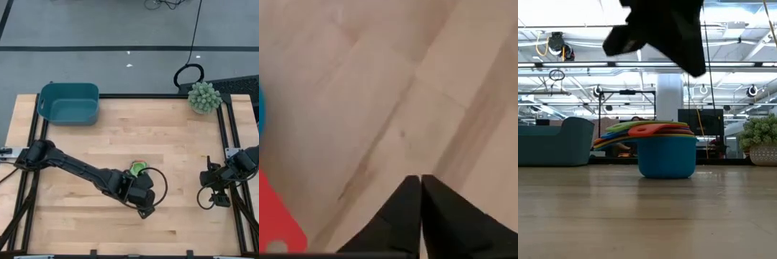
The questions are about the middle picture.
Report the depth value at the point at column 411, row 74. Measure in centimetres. 22.4 cm
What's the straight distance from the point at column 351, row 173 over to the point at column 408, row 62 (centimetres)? 8.9 cm
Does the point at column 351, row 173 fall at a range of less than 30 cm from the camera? yes
